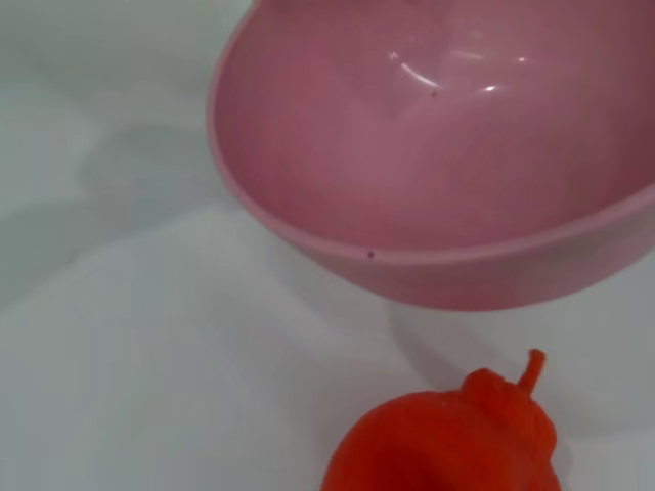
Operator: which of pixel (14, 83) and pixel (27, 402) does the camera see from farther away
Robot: Pixel (14, 83) sits farther back.
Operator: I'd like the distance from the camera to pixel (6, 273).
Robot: Maybe 34.3cm.
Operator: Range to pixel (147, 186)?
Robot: Pixel (147, 186) sits about 37.5cm away.
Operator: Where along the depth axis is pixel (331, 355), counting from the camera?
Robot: Somewhere near 29.3cm.
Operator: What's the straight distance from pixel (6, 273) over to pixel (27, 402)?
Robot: Roughly 8.5cm in a straight line.
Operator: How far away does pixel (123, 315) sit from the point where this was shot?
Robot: It's about 31.8cm away.
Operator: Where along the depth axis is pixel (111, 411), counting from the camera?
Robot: About 28.5cm.
